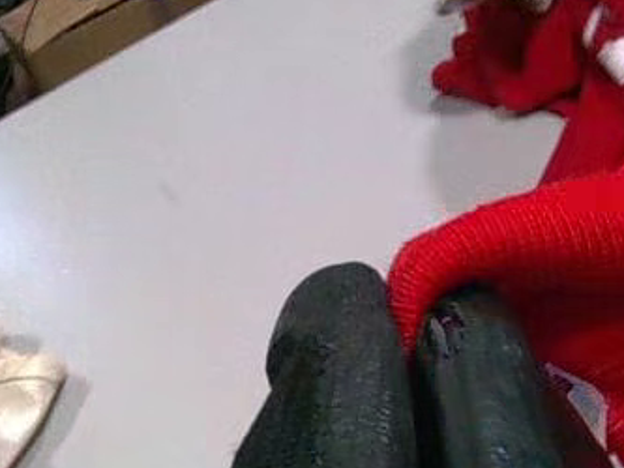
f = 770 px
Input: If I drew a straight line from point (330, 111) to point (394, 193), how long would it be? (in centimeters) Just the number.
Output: 11.2
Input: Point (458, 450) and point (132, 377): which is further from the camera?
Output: point (132, 377)
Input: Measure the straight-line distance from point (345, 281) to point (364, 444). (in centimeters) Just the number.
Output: 2.6
